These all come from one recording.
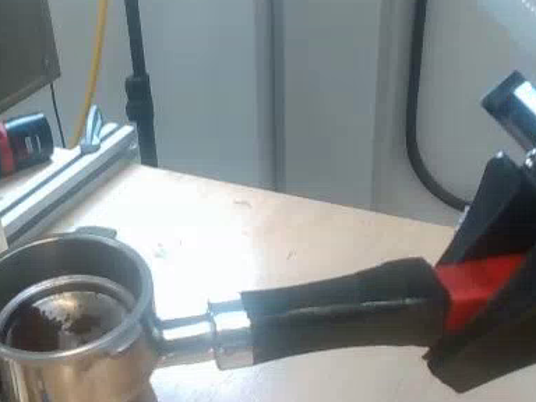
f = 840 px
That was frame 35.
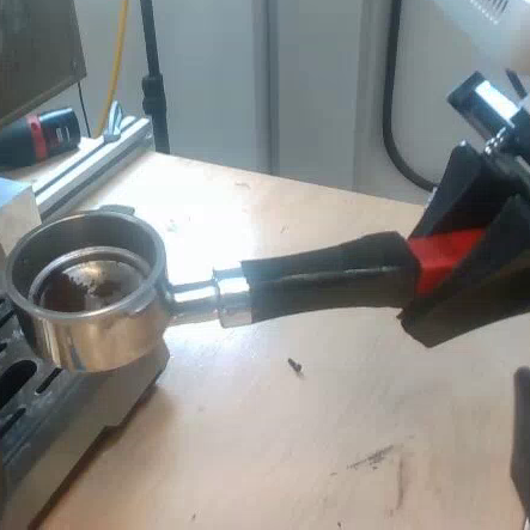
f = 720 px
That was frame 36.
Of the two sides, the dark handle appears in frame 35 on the right.
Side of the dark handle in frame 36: right.
